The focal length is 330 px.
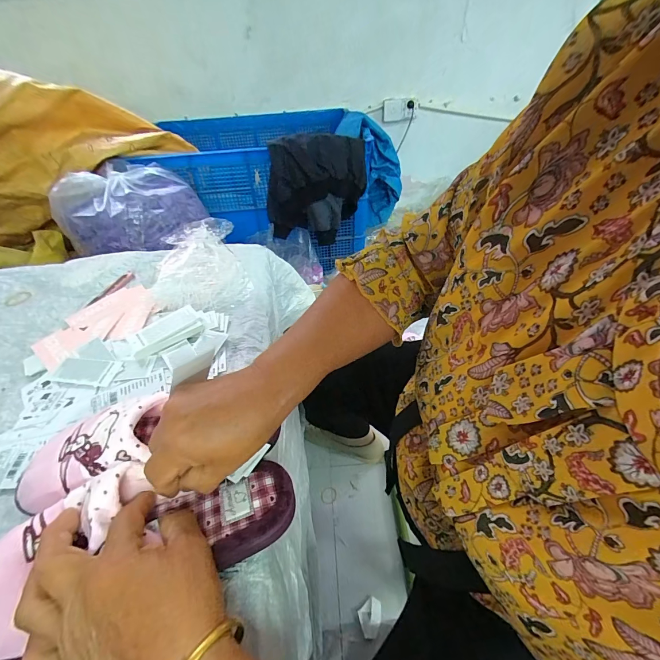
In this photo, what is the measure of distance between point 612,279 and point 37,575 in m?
0.372

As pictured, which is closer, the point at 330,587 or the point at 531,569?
the point at 531,569

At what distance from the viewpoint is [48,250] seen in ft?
3.308

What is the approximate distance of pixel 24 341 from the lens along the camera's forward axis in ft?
1.584

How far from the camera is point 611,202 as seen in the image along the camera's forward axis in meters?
0.160

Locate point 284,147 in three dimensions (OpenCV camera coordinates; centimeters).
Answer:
(-14.4, -58.3, 104.4)

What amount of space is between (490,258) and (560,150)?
6.6cm

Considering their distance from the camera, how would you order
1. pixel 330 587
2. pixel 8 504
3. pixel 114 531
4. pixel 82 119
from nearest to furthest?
pixel 114 531 < pixel 8 504 < pixel 330 587 < pixel 82 119

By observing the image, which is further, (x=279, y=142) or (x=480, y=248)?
(x=279, y=142)

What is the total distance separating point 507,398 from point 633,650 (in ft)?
0.387

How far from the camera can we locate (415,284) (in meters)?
0.309

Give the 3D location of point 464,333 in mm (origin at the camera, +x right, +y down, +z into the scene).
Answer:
(104, 3, 254)

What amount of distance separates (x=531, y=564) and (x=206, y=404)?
0.757 ft

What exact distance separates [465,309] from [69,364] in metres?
0.498

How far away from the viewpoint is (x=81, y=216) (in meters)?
0.896

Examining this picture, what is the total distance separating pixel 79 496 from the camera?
26.9 centimetres

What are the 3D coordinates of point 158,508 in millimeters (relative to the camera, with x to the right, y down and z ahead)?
(-152, 158, 289)

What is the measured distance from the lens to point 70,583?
0.208m

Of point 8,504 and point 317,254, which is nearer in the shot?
point 8,504

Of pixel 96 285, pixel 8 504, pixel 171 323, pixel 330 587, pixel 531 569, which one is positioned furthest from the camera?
pixel 330 587

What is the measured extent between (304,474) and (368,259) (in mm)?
426

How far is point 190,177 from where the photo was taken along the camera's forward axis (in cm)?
109.9

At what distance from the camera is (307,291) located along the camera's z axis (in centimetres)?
77.8
